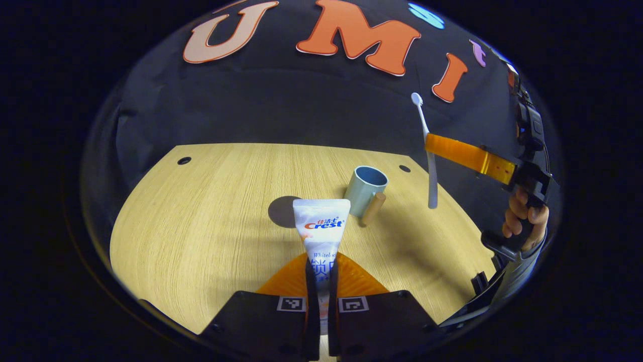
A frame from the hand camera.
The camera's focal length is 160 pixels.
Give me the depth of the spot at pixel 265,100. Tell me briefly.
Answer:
It's about 22.0 in away.
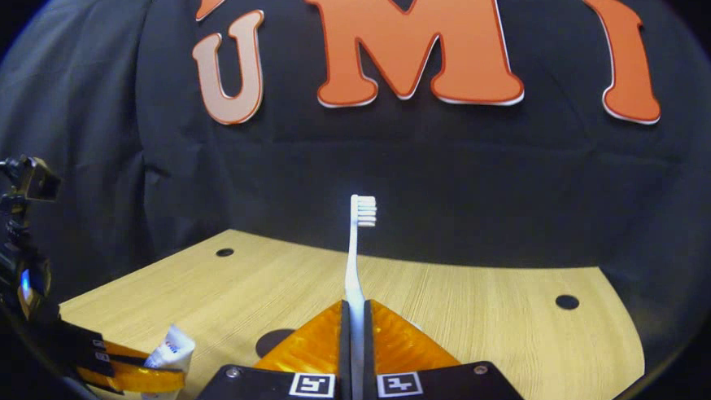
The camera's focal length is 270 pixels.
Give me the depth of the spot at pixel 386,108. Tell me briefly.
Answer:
It's about 17.0 in away.
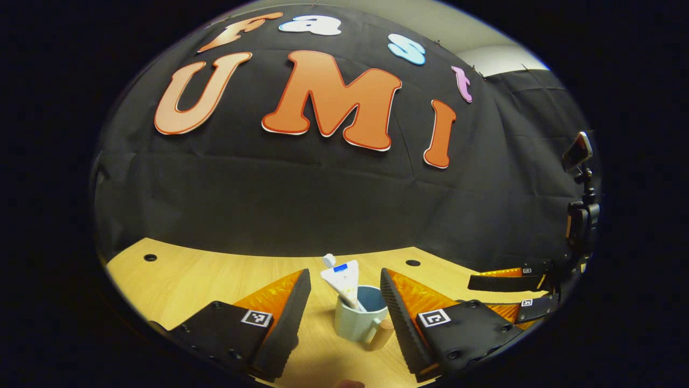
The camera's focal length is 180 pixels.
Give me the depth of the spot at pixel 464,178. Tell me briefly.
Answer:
It's about 28.0 in away.
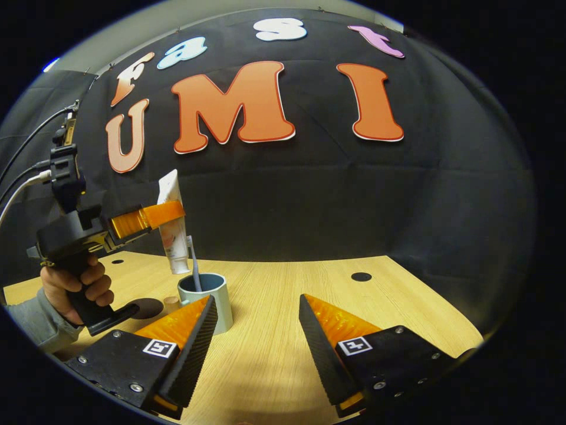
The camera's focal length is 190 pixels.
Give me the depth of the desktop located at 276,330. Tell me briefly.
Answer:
It's about 10.1 in away.
